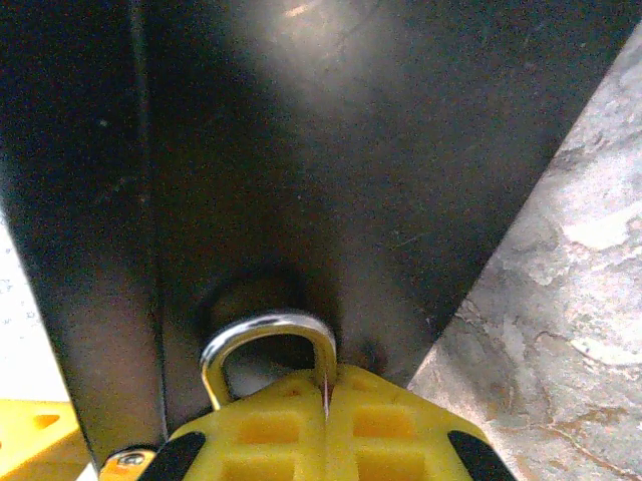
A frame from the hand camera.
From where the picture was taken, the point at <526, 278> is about 8.2 cm away.
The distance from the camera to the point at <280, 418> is 7.1 cm.
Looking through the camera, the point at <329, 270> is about 7.0 cm away.
